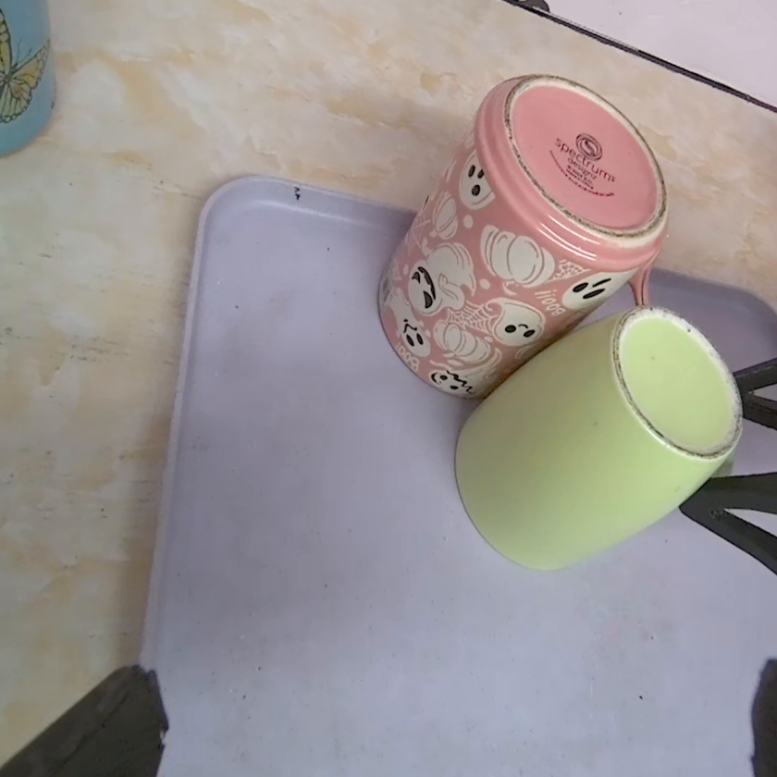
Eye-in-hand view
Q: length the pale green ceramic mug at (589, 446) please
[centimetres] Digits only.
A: 11.8
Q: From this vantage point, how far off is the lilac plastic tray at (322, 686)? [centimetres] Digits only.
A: 22.2
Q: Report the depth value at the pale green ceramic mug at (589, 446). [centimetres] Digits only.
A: 21.9
